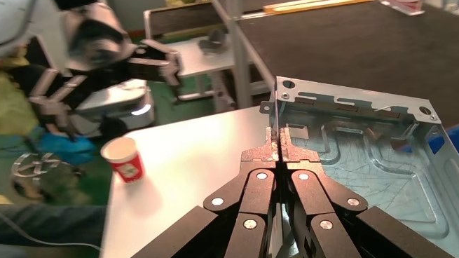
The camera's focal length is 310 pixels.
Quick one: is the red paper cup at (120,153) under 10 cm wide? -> Yes
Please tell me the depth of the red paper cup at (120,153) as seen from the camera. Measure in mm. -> 771 mm
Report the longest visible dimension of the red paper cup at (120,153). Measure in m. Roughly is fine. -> 0.13 m
